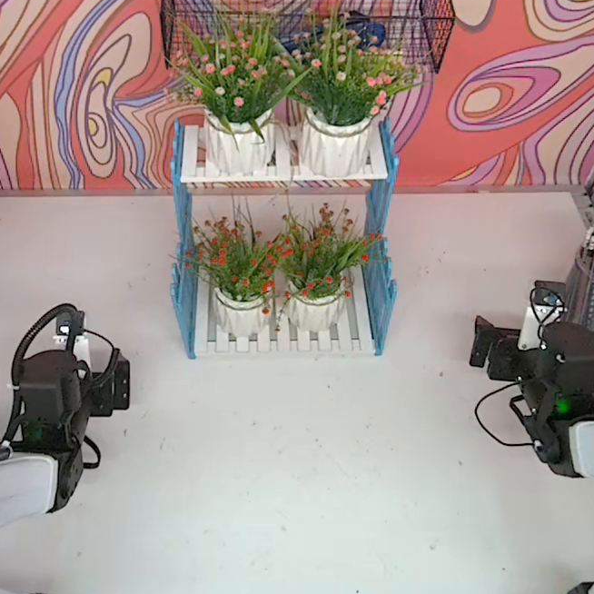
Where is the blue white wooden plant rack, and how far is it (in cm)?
(291, 258), 92.8 cm
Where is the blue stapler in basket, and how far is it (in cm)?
(366, 30), 87.3 cm
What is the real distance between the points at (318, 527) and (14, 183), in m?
0.820
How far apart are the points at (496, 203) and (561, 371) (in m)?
0.570
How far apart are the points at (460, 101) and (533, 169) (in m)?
0.230
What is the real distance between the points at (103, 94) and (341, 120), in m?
0.475
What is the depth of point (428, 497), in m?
0.884
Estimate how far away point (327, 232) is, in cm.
95.2
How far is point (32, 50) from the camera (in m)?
1.041
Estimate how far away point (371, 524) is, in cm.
85.9
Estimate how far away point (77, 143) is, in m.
1.180
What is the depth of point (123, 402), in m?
0.880
